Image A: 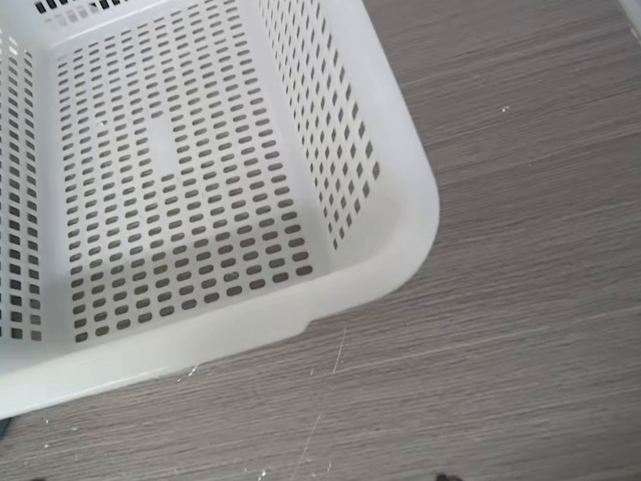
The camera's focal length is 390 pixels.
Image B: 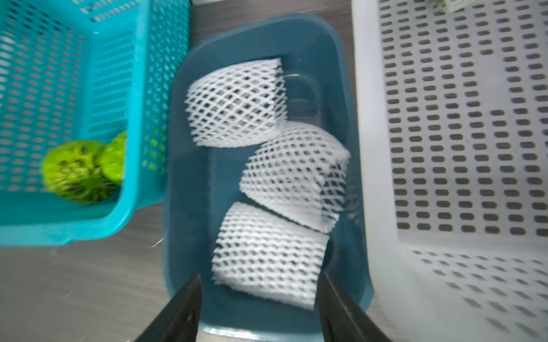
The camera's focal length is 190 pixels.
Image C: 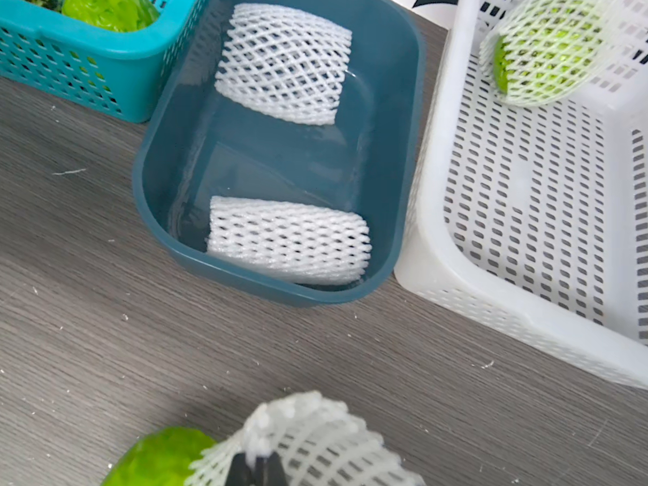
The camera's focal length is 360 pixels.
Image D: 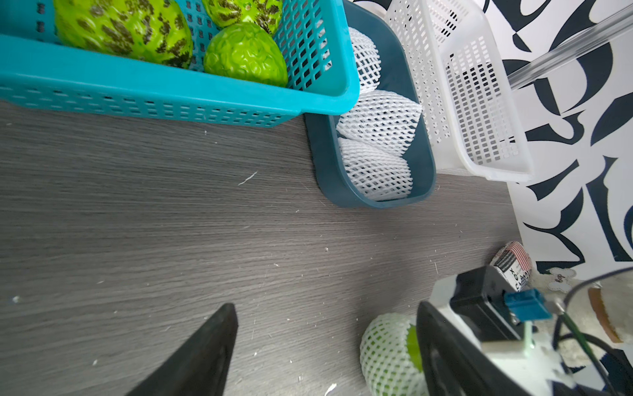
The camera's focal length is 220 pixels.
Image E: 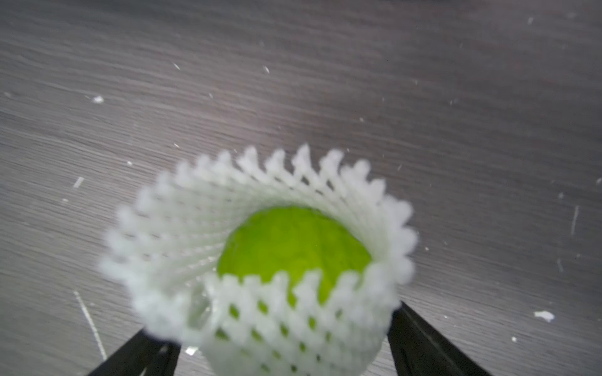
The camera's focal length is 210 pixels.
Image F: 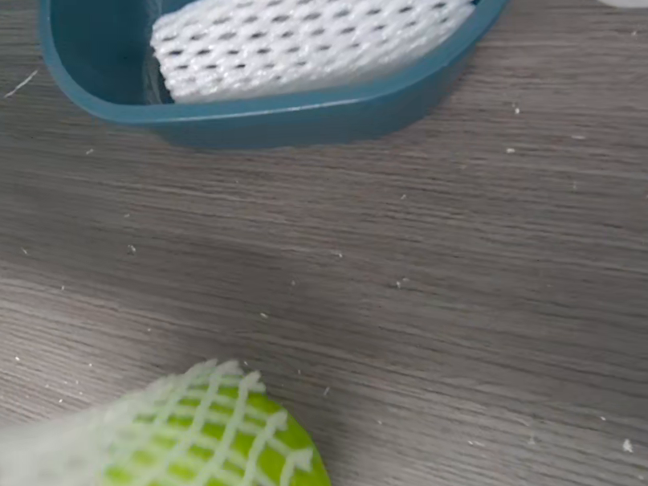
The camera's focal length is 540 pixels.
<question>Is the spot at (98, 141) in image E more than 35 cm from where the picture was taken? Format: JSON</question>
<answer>{"result": false}</answer>
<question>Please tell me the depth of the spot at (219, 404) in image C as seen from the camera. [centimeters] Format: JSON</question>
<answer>{"result_cm": 21.8}</answer>
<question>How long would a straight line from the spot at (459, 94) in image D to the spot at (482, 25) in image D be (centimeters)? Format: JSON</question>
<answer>{"result_cm": 13.3}</answer>
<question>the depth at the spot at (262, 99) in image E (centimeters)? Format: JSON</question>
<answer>{"result_cm": 13.6}</answer>
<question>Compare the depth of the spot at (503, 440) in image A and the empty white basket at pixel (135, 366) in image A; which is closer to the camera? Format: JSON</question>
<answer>{"result": "empty white basket at pixel (135, 366) in image A"}</answer>
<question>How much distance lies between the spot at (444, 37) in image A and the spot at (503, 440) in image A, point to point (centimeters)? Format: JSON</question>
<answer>{"result_cm": 26.1}</answer>
